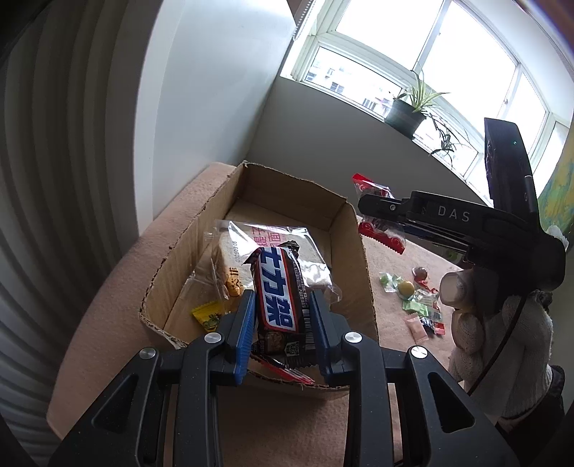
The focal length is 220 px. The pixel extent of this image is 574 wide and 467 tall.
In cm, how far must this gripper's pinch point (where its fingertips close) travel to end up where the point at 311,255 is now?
10.4

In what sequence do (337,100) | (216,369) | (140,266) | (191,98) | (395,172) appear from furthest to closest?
(395,172)
(337,100)
(191,98)
(140,266)
(216,369)

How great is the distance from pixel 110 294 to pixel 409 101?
3.204 ft

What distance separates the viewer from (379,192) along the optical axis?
17.7 centimetres

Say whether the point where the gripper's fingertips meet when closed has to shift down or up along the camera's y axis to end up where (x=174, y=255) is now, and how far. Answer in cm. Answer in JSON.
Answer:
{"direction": "up", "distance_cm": 2.2}

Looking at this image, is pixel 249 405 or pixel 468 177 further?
pixel 468 177

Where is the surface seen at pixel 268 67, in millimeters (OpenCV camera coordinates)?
(-39, -458, 461)

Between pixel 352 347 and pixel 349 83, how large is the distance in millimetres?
1593

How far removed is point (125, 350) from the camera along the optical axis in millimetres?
126

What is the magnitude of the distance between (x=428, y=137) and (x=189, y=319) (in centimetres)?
181.0

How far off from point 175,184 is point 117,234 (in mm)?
111

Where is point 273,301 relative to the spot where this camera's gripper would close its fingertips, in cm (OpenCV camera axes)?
(-0.5, -0.4, -2.5)

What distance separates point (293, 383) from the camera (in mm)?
106

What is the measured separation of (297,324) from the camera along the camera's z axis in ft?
0.325

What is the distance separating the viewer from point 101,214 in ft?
0.658

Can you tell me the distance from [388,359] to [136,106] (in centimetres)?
21.9

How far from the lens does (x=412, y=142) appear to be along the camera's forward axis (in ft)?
2.212

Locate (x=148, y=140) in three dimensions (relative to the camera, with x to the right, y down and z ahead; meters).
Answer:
(-0.126, -0.091, 0.164)

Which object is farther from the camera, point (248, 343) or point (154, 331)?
point (154, 331)

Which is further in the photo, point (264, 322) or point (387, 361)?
point (264, 322)

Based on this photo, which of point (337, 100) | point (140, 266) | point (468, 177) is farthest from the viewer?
point (468, 177)

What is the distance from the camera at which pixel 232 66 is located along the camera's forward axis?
0.270m

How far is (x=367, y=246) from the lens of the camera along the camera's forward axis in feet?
1.189

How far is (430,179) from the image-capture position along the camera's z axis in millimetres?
746

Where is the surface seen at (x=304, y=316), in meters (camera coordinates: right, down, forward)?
(0.011, 0.038, 0.103)

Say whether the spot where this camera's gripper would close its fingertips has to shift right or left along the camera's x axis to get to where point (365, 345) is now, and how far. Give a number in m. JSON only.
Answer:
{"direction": "right", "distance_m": 0.030}

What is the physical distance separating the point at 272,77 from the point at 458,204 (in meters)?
0.696
